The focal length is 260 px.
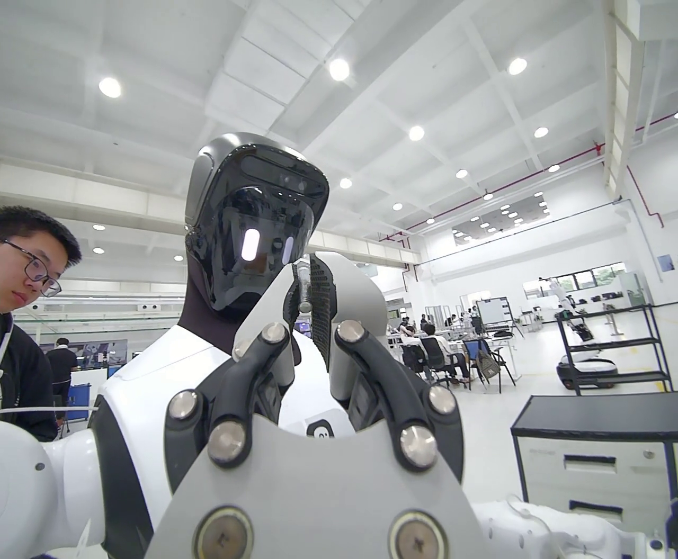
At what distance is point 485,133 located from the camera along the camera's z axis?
4.367 metres

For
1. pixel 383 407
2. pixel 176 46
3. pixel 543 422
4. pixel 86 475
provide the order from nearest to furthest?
pixel 383 407 → pixel 86 475 → pixel 543 422 → pixel 176 46

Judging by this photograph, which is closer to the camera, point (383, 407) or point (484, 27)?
point (383, 407)

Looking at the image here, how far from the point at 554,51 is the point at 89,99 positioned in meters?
5.987

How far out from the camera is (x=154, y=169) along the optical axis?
154.31 inches

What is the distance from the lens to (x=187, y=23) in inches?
95.22

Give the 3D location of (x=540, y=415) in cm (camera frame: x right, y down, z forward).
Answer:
(68.9, 45.6, 74.5)

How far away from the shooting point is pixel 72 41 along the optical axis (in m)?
2.241

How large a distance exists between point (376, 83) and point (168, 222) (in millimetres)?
3750

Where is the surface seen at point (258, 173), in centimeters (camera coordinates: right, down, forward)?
(-7.0, -10.4, 27.1)

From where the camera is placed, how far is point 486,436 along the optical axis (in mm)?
2320

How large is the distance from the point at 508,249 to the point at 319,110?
18.286ft

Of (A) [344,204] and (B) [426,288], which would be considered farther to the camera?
(B) [426,288]

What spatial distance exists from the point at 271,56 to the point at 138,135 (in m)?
2.100

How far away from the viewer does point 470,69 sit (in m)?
3.267

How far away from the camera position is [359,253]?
22.320 feet

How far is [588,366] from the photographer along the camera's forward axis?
232.4cm
